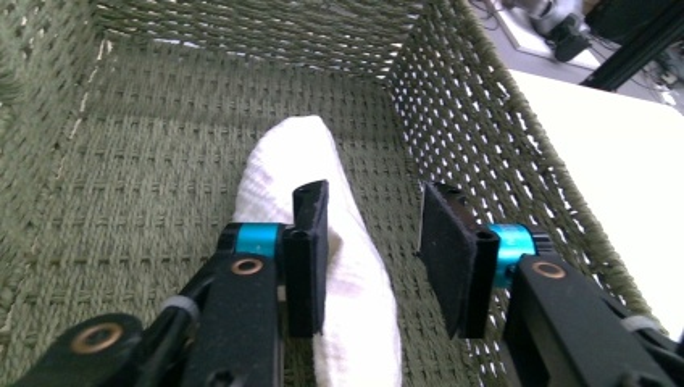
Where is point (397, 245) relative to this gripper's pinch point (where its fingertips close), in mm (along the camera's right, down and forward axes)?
(31, 31, 140)

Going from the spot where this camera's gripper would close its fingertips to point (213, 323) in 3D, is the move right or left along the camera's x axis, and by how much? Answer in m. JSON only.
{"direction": "left", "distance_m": 0.030}

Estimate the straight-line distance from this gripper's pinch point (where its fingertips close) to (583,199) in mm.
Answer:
116

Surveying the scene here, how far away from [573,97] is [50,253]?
0.609m

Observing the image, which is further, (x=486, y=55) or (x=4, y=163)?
(x=486, y=55)

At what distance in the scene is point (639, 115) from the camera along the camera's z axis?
545mm

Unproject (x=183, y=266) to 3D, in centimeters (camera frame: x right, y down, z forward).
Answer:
(-9.0, 4.2, 19.8)

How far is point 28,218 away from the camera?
18.1cm

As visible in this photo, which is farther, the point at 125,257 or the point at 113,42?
the point at 113,42

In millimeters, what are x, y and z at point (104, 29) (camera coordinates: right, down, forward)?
(-183, -126, 267)

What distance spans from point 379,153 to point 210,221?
0.149 metres

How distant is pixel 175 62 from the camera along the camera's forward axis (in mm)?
278

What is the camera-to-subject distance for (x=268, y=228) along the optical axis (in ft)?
0.278

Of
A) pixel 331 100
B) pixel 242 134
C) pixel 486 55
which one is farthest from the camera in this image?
pixel 331 100

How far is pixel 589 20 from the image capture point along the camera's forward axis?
8.359 feet

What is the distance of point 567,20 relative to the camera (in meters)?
2.106

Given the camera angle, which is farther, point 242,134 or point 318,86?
point 318,86

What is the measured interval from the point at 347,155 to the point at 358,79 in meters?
0.100

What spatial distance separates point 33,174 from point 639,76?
3297 mm

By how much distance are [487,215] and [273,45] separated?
0.223 m

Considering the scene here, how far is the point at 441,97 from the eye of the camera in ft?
0.883

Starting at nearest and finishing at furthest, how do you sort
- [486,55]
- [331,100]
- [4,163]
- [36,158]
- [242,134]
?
1. [4,163]
2. [36,158]
3. [486,55]
4. [242,134]
5. [331,100]

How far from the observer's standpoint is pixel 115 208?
0.668 ft

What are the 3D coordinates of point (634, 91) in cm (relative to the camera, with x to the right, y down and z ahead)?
(191.7, -67.1, 227.5)

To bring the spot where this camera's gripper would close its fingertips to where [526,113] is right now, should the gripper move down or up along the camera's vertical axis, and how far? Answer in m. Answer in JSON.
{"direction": "up", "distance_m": 0.052}

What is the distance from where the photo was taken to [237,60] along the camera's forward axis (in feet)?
0.991
